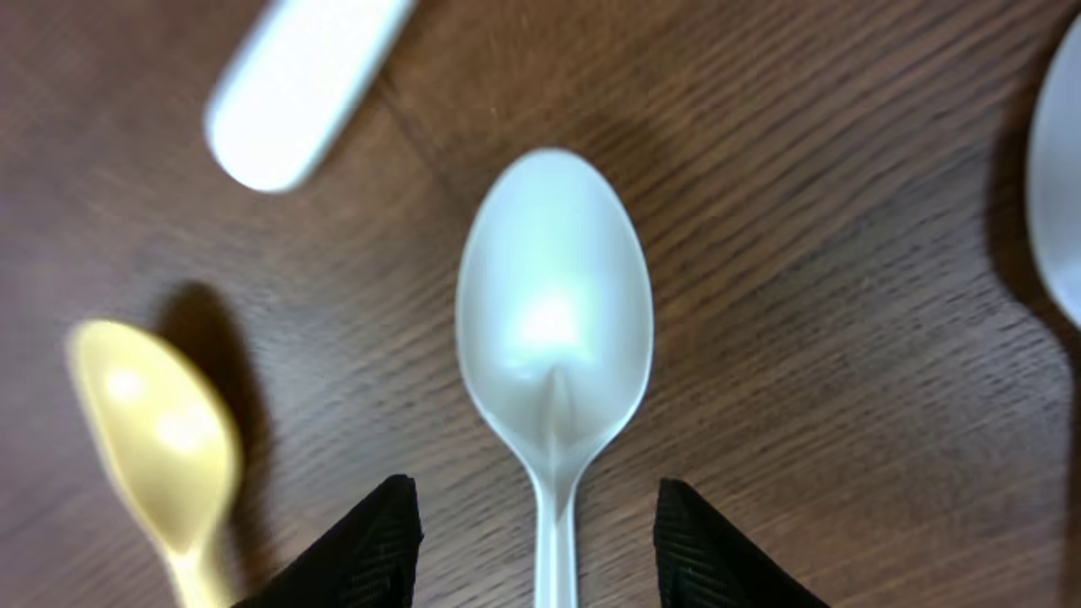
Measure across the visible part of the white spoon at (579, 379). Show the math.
True size ≈ 3.8 cm
Opposite edges: (465, 379), (646, 379)
Size in the image = 646 - 465 = 181 px
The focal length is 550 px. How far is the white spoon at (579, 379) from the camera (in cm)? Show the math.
Distance = focal length · true size / size in the image = 550 · 3.8 / 181 = 11.5 cm
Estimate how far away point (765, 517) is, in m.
0.119
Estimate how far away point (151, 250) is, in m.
0.124
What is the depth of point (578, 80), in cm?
10.5
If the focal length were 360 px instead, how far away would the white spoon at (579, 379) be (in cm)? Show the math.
Distance = focal length · true size / size in the image = 360 · 3.8 / 181 = 7.6 cm
